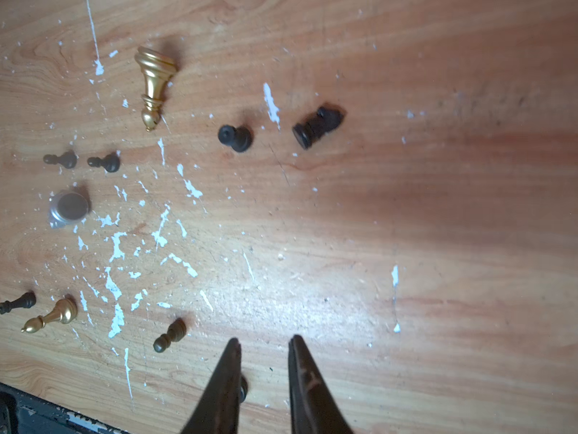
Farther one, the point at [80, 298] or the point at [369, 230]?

point at [80, 298]

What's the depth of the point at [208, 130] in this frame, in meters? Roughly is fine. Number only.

0.19

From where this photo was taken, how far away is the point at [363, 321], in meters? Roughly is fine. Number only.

0.18

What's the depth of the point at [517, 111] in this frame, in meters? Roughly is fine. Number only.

0.15

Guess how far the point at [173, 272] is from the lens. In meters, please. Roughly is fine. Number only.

0.21

